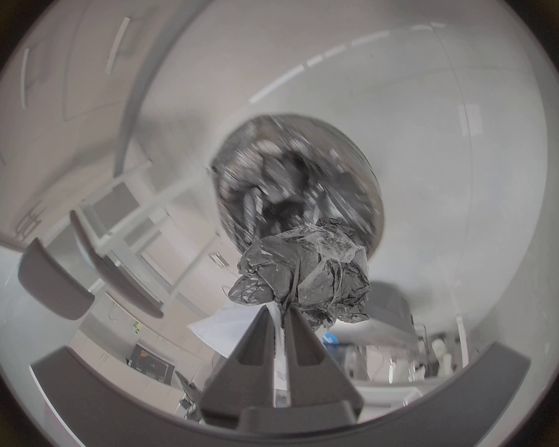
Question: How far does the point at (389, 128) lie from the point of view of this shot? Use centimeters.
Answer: 27

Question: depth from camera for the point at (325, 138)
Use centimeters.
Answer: 13

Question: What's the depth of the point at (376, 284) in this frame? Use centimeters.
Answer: 56

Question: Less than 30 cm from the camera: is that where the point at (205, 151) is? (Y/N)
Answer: N.

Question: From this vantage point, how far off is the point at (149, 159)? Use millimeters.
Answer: 574

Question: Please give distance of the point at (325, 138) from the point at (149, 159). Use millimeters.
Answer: 829

